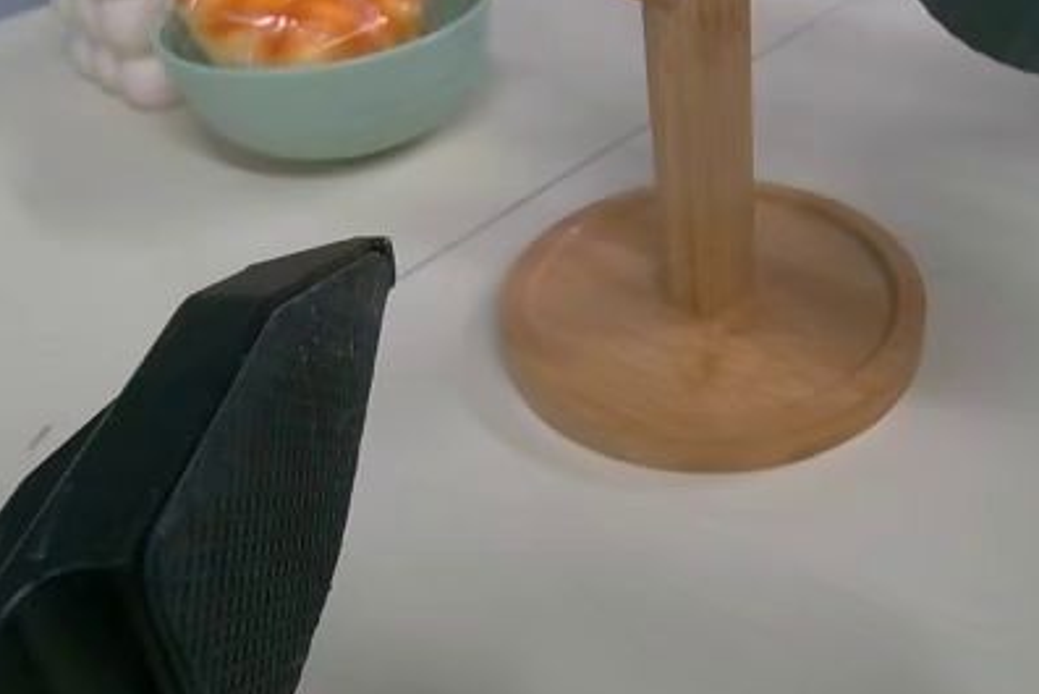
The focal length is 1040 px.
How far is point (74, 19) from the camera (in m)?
0.497
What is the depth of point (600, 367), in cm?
28.3
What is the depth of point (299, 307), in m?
0.079
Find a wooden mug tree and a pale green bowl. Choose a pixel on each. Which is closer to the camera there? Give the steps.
Wooden mug tree: pixel (713, 318), depth ≈ 29.7 cm
Pale green bowl: pixel (352, 108), depth ≈ 37.9 cm
Depths: 29.7 < 37.9
Closer: wooden mug tree
